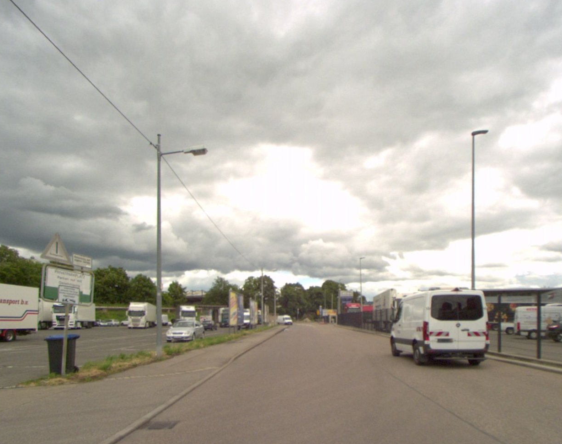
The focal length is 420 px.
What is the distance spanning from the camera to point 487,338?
1063cm

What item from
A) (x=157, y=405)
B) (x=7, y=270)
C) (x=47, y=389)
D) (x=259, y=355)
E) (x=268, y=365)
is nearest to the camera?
(x=157, y=405)

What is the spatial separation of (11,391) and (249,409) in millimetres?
5697

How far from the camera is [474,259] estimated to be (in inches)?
706

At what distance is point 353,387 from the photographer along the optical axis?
29.5 feet

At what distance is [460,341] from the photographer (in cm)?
1058

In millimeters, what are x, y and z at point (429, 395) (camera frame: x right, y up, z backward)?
(3090, -3533, -7908)

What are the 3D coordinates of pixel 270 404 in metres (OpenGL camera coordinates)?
(-0.22, -3.57, -7.64)

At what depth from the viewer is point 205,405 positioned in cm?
780

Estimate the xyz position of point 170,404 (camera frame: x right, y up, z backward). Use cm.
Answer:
(-221, -363, -781)

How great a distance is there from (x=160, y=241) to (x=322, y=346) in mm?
10645

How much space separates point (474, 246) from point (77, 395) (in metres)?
16.2

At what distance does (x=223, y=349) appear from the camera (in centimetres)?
1916

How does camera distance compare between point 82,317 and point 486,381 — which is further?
point 82,317

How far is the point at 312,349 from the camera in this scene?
20.2 metres

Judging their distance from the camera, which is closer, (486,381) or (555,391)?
(555,391)

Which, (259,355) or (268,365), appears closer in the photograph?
(268,365)

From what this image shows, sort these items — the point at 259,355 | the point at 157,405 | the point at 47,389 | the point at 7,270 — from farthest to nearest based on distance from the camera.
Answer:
the point at 7,270, the point at 259,355, the point at 47,389, the point at 157,405

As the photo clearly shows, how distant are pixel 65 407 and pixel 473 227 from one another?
1686 cm

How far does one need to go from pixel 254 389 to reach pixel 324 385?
1.70 meters

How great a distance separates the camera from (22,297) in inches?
1188

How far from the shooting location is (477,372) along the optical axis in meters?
11.0

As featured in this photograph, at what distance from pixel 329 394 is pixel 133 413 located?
3.91m
